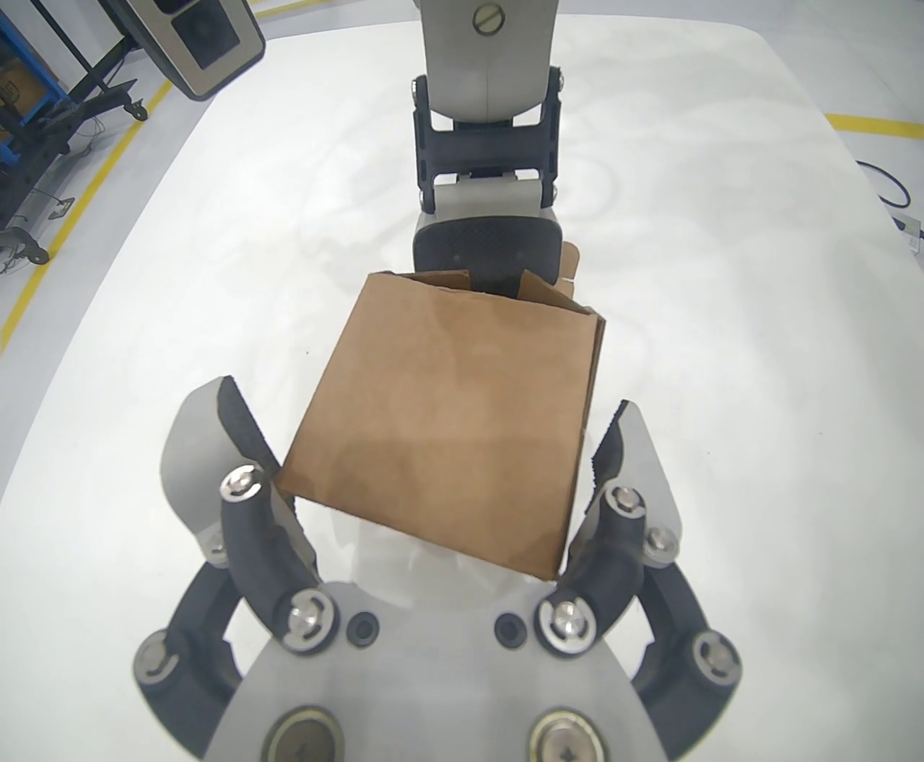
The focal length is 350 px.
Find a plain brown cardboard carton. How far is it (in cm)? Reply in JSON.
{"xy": [444, 421], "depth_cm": 10.3}
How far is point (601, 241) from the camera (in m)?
0.223
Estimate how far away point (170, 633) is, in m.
0.066
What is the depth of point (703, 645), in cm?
6.3
